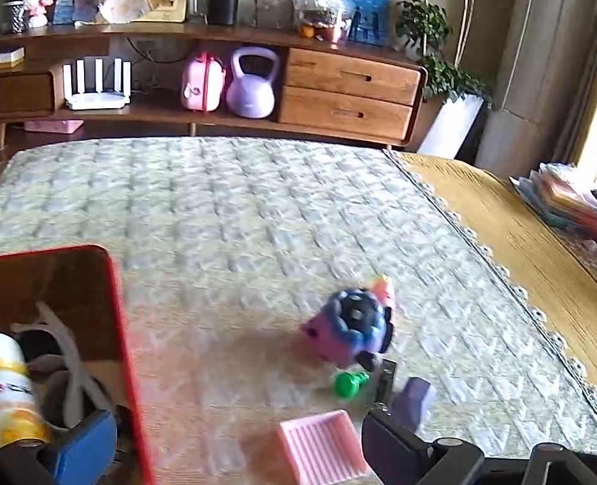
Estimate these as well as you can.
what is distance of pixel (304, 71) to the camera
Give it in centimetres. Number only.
159
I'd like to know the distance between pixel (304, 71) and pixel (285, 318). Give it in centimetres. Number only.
142
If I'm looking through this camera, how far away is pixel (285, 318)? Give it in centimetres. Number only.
34
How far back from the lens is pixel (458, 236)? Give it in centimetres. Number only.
51
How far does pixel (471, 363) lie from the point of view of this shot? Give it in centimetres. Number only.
34
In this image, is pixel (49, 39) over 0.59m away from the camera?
Yes.
